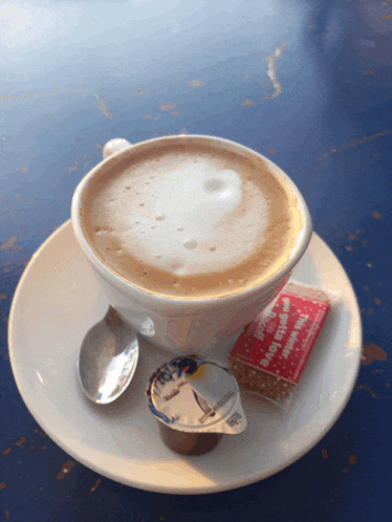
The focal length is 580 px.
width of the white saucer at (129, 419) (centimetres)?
14.5
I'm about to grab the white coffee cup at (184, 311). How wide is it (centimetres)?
8.8
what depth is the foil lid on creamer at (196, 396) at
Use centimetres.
23.2
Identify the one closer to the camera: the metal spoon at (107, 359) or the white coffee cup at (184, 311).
white coffee cup
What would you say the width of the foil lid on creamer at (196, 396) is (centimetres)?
4.0
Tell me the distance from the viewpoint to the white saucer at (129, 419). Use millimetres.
253
